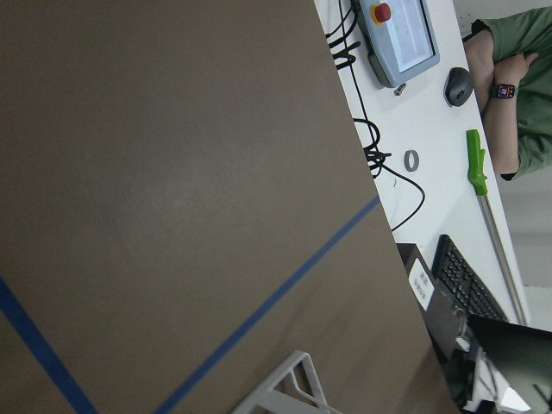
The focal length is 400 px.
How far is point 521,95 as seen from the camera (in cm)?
116.3

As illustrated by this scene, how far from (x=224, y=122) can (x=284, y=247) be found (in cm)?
13.7

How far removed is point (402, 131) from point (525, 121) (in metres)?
0.621

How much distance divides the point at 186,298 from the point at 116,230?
81 mm

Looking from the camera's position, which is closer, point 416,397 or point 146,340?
point 146,340

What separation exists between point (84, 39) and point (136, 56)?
39 mm

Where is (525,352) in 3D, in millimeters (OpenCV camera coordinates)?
(374, 221, 598)

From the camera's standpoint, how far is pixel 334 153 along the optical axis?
1.543 feet

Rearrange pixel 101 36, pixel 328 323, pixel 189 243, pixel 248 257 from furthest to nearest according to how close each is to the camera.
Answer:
pixel 328 323 > pixel 248 257 > pixel 189 243 > pixel 101 36

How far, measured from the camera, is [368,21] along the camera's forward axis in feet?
2.197

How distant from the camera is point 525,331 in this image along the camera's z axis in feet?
1.848

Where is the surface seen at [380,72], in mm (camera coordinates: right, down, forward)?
(186, -238, 713)

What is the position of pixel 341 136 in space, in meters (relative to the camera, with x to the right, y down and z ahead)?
(0.077, -0.083, 0.481)

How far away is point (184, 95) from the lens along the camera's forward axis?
0.337 meters

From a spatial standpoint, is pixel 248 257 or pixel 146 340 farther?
pixel 248 257

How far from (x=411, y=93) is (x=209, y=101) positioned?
23.06 inches

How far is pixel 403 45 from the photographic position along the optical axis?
0.740 metres

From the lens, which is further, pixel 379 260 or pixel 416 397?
pixel 416 397

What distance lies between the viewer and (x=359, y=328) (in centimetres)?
48.5

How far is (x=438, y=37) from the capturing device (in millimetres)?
915

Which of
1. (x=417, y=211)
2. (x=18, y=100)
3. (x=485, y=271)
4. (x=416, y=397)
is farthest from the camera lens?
(x=485, y=271)

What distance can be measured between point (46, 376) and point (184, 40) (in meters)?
0.274

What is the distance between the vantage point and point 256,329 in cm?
37.8
